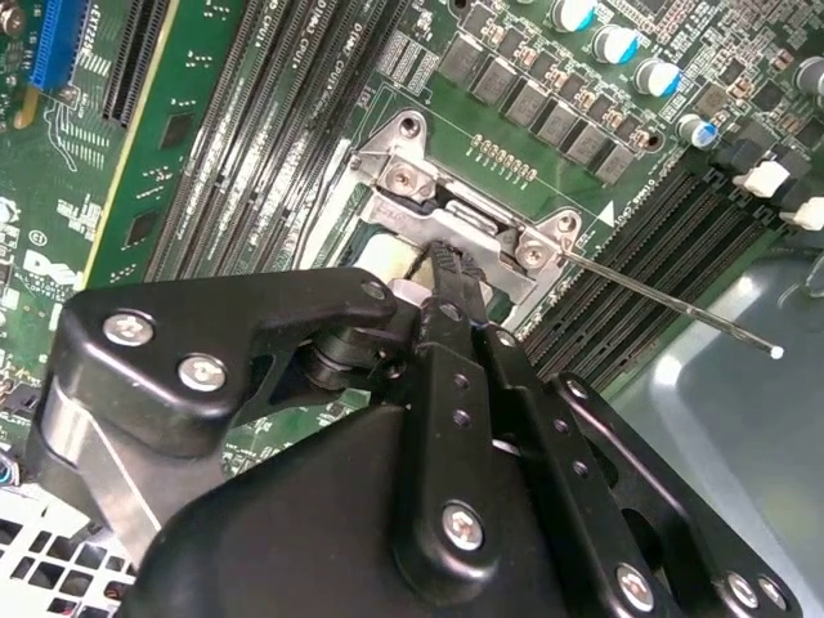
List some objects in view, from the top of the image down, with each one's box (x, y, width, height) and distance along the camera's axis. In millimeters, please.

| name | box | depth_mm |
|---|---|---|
| green motherboard | [0, 0, 824, 443] | 112 |
| black memory slot | [103, 0, 67, 127] | 118 |
| black memory slot | [145, 0, 119, 281] | 158 |
| black memory slot | [252, 0, 159, 272] | 144 |
| black memory slot | [180, 0, 152, 278] | 125 |
| blue plastic slot | [30, 0, 58, 90] | 124 |
| black memory slot | [209, 1, 153, 273] | 130 |
| blue and white capacitor | [592, 24, 48, 42] | 123 |
| blue and white capacitor | [635, 58, 47, 40] | 127 |
| blue and white capacitor | [677, 115, 41, 34] | 135 |
| white plastic connector | [734, 161, 57, 37] | 132 |
| white plastic connector | [780, 197, 44, 35] | 137 |
| white plastic connector | [355, 234, 66, 51] | 153 |
| white perforated metal panel | [0, 485, 134, 133] | 235 |

